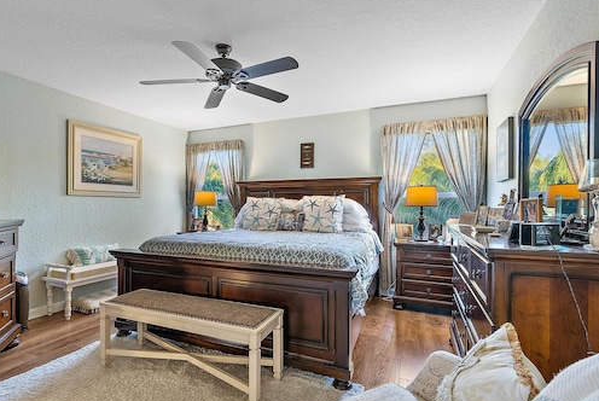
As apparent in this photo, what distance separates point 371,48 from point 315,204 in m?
1.77

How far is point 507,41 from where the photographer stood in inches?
107

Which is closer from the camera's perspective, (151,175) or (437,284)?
(437,284)

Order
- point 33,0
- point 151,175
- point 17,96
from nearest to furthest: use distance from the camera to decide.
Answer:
point 33,0, point 17,96, point 151,175

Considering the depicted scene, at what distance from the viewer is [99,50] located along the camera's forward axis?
2604 millimetres

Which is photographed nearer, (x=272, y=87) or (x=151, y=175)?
(x=272, y=87)

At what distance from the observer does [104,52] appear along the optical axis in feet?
8.69

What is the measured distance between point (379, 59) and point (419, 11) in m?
0.71

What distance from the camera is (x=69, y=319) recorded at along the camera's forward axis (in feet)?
10.2

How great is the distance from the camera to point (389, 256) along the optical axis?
13.9 ft

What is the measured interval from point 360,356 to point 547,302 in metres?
1.50

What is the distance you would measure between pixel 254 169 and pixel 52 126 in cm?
268

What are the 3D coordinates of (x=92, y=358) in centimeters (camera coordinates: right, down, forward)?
(-162, 123, 229)

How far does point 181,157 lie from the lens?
17.7 feet

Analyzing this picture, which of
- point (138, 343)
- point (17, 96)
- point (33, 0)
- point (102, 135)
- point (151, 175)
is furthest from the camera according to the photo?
point (151, 175)

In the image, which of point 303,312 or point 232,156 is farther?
point 232,156

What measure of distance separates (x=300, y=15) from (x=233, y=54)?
80cm

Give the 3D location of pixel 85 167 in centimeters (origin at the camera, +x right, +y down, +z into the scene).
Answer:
(-268, -41, 374)

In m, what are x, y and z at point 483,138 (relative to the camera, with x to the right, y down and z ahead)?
(2.13, -0.72, 3.85)

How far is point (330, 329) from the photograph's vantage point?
2.11 meters

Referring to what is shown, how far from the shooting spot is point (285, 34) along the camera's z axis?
2.45m

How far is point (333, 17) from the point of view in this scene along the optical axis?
89.3 inches

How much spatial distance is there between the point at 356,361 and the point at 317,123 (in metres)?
3.32
